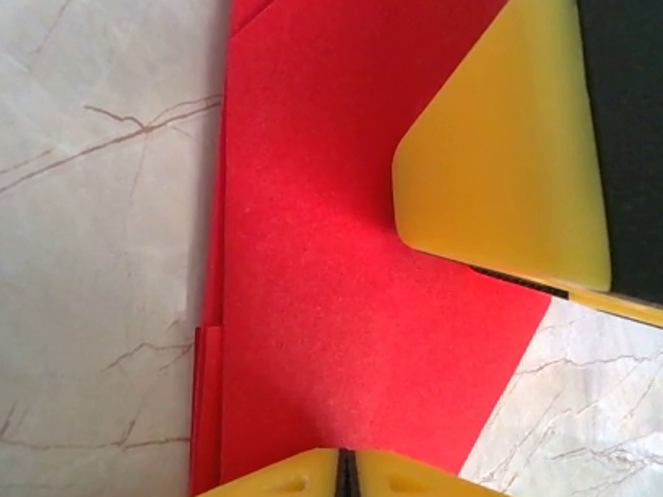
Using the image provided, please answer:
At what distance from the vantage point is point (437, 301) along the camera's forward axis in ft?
0.384

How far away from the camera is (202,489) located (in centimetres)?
8.7

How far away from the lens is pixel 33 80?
0.235 ft

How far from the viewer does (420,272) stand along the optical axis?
4.44 inches

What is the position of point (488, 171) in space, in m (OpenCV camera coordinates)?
(0.018, -0.009, 0.075)

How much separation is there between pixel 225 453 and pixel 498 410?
0.071 meters

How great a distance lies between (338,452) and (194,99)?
5.2 centimetres

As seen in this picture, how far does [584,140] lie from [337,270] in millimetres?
47

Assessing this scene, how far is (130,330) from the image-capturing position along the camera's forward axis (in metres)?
0.081

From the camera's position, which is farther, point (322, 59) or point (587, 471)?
point (587, 471)

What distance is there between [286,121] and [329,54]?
0.014 metres

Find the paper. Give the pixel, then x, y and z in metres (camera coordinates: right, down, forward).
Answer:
(351, 255), at (0.003, 0.001, 0.102)

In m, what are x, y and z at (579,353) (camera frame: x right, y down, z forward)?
(0.064, 0.027, 0.163)

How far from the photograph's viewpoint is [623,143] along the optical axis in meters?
0.060

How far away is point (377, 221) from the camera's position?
0.105 metres

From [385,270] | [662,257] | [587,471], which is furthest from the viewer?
[587,471]

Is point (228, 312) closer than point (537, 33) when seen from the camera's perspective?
No

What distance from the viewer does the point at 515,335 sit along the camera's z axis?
0.137m
